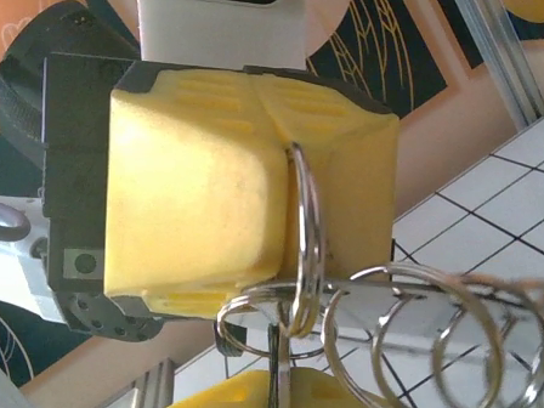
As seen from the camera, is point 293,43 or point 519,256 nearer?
point 293,43

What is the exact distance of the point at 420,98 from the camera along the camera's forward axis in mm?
755

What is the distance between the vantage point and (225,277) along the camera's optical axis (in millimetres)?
65

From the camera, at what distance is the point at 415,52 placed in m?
0.74

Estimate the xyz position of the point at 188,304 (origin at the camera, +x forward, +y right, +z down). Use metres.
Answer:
(0.078, -0.014, 0.016)

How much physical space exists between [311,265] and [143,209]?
2.8cm

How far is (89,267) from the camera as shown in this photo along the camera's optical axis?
0.14m

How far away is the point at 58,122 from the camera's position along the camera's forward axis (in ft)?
0.41

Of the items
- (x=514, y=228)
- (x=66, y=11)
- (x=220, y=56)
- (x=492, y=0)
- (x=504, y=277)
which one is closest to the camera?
(x=220, y=56)

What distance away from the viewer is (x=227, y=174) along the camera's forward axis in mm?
64

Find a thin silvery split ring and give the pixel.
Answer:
(302, 228)

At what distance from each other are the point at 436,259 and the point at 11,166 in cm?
61.1

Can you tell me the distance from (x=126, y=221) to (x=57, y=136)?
0.211ft

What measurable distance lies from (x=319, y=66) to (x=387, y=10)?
5.01 inches

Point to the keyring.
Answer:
(429, 289)

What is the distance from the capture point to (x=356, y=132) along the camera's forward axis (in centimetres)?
7.3

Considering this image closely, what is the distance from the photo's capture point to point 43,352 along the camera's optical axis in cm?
78.4

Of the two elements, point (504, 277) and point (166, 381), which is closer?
point (504, 277)

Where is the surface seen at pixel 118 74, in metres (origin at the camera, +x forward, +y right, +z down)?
(0.128, -0.041, -0.034)
